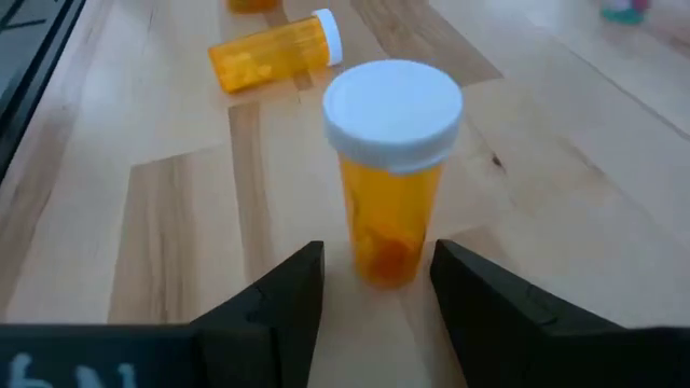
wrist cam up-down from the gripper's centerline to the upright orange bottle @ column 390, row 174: up: 3.8 centimeters
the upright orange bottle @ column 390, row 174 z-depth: 6.1 centimeters
